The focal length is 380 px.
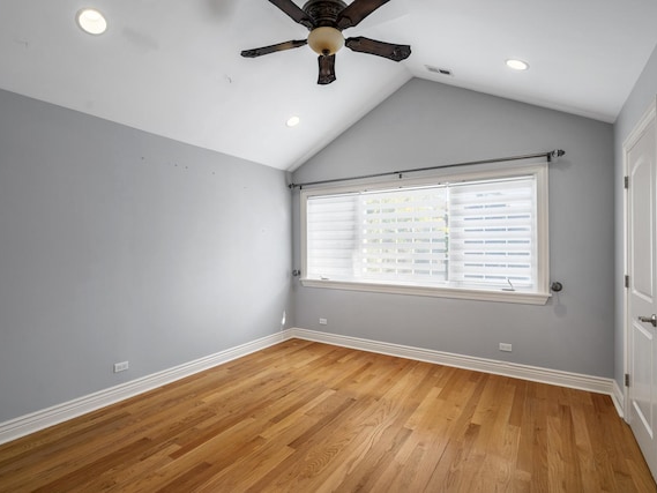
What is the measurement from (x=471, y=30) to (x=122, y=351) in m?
3.76

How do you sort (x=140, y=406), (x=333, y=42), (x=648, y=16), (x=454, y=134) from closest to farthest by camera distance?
(x=648, y=16) < (x=333, y=42) < (x=140, y=406) < (x=454, y=134)

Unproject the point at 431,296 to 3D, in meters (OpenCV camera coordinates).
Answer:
(1.12, 0.54, 4.12)

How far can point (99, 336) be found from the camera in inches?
123

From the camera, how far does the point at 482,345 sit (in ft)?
12.6

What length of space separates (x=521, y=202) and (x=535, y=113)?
838 mm

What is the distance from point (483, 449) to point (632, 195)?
203 cm

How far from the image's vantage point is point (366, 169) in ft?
15.0

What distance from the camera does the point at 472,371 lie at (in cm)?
386

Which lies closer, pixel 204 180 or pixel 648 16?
pixel 648 16

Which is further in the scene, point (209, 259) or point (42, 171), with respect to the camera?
point (209, 259)

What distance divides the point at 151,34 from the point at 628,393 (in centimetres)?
429

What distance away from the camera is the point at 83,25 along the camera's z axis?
95.4 inches

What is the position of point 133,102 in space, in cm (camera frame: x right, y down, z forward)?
(-161, -119, 310)

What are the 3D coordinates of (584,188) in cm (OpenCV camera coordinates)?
(229, -52, 337)

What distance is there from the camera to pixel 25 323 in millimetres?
2701

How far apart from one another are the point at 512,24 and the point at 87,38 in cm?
277

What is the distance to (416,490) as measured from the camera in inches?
83.4

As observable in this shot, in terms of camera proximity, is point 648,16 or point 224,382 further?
point 224,382

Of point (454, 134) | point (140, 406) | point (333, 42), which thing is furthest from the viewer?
point (454, 134)

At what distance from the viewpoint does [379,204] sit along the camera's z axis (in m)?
4.57

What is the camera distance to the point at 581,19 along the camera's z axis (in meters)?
2.08

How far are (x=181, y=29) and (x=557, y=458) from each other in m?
3.83
